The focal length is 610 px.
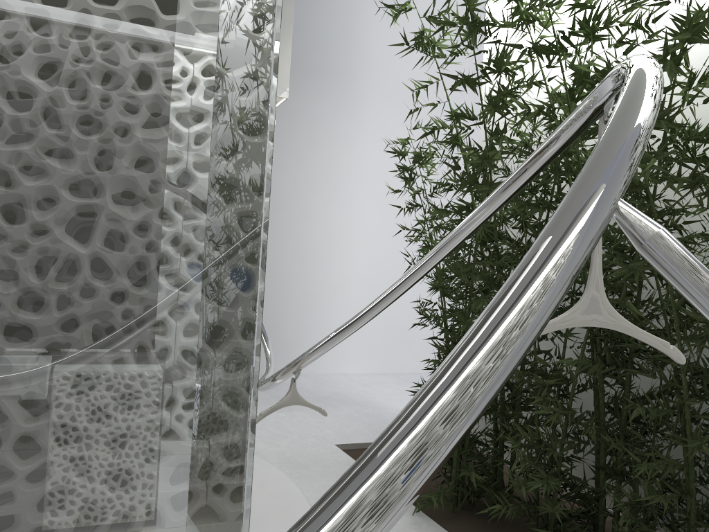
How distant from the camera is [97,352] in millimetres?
1308

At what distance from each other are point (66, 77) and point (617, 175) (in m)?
1.10

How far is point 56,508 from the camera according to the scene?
1.28 m

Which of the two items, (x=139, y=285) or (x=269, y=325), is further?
(x=269, y=325)

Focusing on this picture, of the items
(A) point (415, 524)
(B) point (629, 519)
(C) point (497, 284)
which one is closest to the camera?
(B) point (629, 519)

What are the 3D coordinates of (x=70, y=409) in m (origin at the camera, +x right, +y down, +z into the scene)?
(-0.59, 0.30, 1.29)

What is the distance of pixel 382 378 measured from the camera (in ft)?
28.9

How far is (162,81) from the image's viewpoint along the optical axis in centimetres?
135

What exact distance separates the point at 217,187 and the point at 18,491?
2.48ft

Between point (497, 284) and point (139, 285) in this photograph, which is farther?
point (497, 284)

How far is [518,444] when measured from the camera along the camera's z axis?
3.54m

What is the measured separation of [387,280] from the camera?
366 inches

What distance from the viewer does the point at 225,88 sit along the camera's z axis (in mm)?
1407

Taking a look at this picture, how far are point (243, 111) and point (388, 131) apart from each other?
806 cm

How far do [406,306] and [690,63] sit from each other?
609 centimetres

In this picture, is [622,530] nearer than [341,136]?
Yes

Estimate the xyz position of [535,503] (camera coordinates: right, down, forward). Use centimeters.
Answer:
(108, 142, 366)

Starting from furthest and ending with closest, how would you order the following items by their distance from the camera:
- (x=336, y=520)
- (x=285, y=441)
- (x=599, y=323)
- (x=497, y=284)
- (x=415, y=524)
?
(x=285, y=441) > (x=497, y=284) > (x=415, y=524) > (x=599, y=323) > (x=336, y=520)

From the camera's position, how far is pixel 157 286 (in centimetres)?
135

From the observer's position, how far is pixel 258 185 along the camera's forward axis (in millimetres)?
1441

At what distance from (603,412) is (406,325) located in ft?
19.6

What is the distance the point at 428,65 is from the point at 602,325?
28.8 ft

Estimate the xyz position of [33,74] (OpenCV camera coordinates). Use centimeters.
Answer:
(-65, -39, 125)
